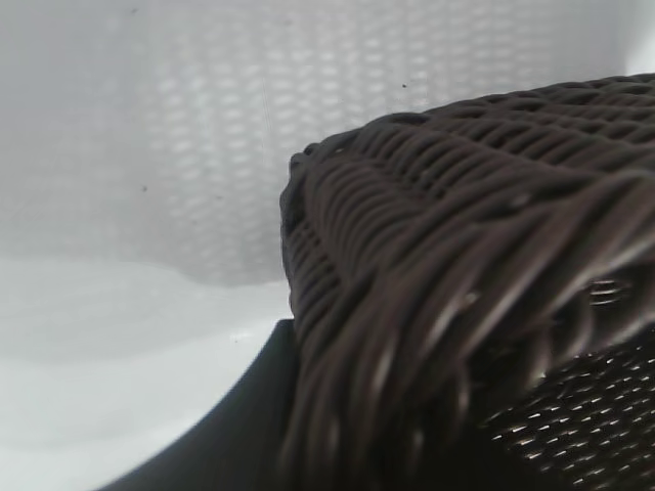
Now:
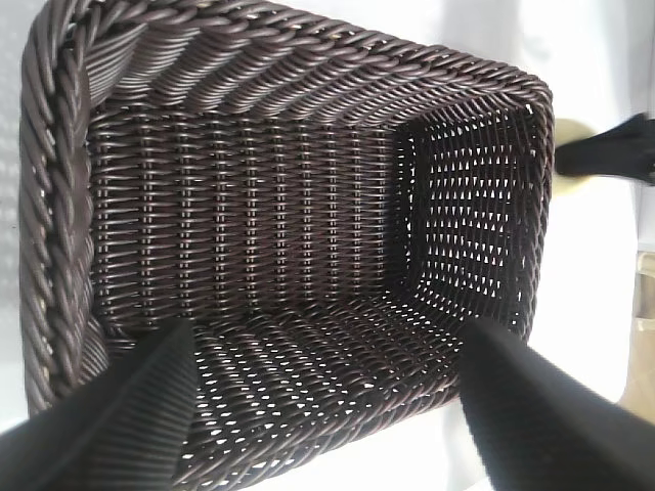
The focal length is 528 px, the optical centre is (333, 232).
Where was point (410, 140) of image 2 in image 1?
out of view
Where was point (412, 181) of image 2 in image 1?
out of view
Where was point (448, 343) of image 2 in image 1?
out of view
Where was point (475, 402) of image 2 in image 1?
on the gripper
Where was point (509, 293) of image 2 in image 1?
out of view
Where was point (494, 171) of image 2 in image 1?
out of view
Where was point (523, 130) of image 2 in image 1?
out of view
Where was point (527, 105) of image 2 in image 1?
out of view
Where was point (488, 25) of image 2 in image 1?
out of view
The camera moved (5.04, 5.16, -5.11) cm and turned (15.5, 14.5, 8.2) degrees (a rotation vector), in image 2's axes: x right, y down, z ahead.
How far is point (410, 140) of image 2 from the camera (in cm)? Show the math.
In image 1: out of view, so can't triangulate
Estimated depth ≈ 36.3 cm
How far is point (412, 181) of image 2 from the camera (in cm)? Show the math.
In image 1: out of view, so can't triangulate
Estimated depth ≈ 37.0 cm
